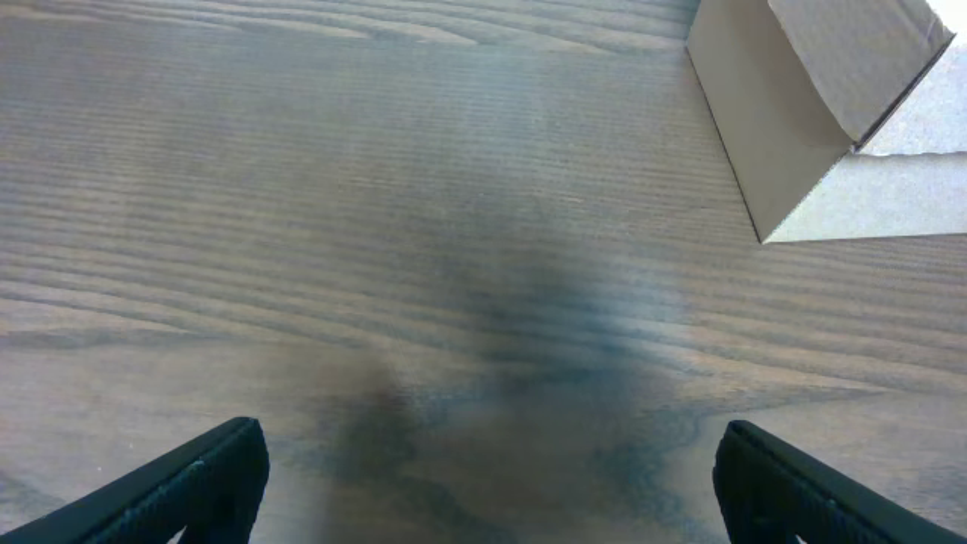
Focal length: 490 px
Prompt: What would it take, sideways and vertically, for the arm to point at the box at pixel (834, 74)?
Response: 0.113 meters right; 0.060 meters up

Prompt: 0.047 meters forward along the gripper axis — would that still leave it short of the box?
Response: Yes

